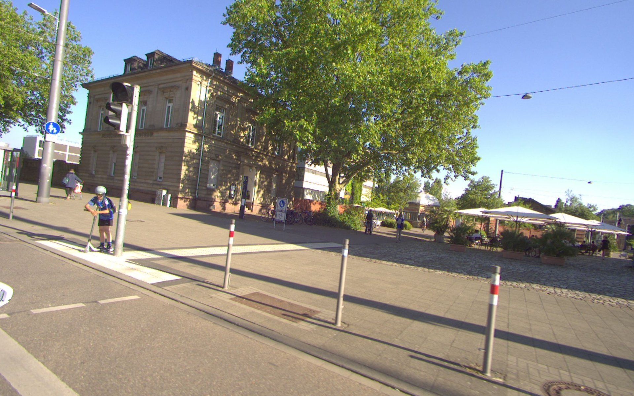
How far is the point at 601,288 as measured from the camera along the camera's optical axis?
9291 mm

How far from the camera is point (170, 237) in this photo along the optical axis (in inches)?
411

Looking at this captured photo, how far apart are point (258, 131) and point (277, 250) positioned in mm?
19853

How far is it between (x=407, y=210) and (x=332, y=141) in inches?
1295

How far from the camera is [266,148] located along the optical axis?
29.4 m

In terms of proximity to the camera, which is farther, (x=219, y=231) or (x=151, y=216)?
(x=151, y=216)

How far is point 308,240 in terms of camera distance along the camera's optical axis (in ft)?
48.8

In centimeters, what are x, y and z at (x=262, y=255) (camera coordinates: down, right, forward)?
(132, -159, 927)

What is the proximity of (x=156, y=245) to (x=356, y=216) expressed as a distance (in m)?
21.6

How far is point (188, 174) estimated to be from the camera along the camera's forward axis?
22926 millimetres

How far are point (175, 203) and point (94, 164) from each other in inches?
526

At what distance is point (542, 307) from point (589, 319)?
29.0 inches

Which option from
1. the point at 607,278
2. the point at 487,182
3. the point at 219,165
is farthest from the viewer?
the point at 487,182

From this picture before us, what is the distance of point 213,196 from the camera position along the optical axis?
24938mm

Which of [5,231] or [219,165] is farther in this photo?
[219,165]

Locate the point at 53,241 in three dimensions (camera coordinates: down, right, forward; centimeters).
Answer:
(78, -620, 764)

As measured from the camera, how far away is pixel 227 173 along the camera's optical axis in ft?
84.8

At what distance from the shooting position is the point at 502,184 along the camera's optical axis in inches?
1792

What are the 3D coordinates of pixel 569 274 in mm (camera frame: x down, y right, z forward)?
(2415, 9351, 12139)

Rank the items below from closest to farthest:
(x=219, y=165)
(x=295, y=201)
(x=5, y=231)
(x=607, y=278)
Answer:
(x=5, y=231) → (x=607, y=278) → (x=219, y=165) → (x=295, y=201)

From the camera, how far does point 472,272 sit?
10.2 metres

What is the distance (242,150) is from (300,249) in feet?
57.1

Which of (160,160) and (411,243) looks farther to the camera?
(160,160)
